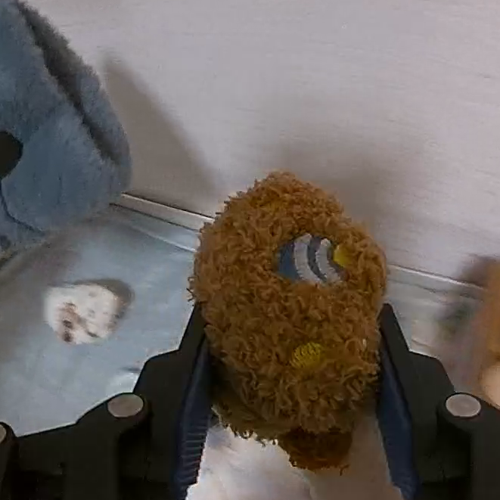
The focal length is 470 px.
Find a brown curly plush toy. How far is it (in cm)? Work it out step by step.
Position in the image: (288, 282)
Edge pixels: (204, 312), (378, 328)
Size in the image = √((378 − 204)² + (328 − 312)²) = 175 px
Physical size ≈ 3.9 cm
Distance from the camera = focal length × physical size ÷ size in the image = 470 × 3.9 ÷ 175 = 10.5 cm
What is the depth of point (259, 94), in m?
0.267
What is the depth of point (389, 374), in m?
0.090
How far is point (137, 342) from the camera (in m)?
0.355
